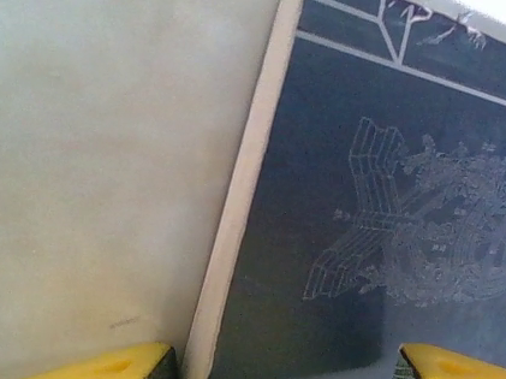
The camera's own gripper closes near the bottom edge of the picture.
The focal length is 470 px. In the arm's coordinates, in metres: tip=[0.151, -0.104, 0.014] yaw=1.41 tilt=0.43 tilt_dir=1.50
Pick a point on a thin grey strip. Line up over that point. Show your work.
Thin grey strip: at (305, 36)
Spot straight below the gripper: (286, 364)
Gap right in the picture ~ 0.001 m
Gap up in the picture ~ 0.062 m
Picture right, in the arm's axes = (cos(yaw), sin(yaw)) = (cos(1.41), sin(1.41)) = (0.160, 0.987)
Picture up, in the arm's axes = (-sin(yaw), cos(yaw)) = (-0.987, 0.160)
Move = gap right * picture right + gap up * picture up = 0.001 * (0.160, 0.987) + 0.062 * (-0.987, 0.160) = (-0.061, 0.011) m
Goal = tip + move = (0.151, -0.104) + (-0.061, 0.011) = (0.090, -0.093) m
Distance to move = sqrt((-0.061)**2 + 0.011**2) = 0.062 m
Lined up already (within 0.02 m)? 0.062 >= 0.02, so no
